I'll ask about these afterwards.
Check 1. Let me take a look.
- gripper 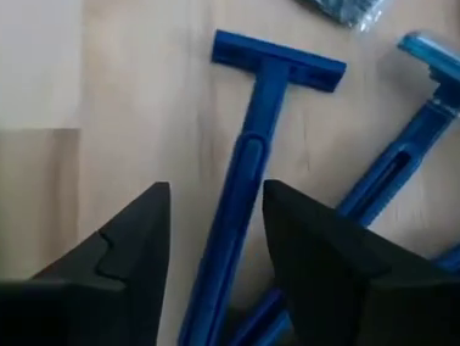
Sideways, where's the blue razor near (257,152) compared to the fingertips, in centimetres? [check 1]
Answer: 0.8 right
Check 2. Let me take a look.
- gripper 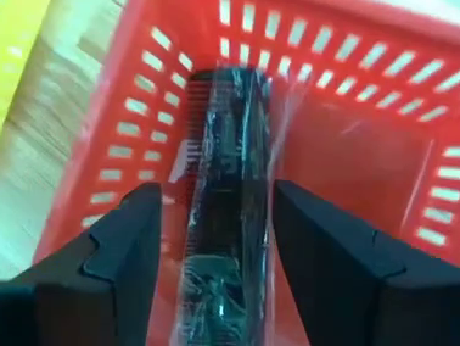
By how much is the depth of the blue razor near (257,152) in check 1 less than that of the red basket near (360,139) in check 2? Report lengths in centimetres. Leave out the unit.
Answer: 3.7
